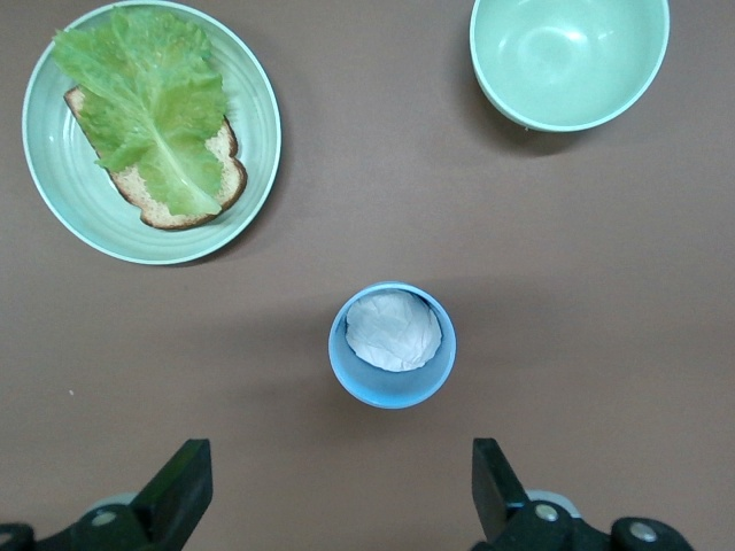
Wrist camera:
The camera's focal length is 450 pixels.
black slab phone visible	No
sensor-to-surface at (x=511, y=308) distance	0.38 m
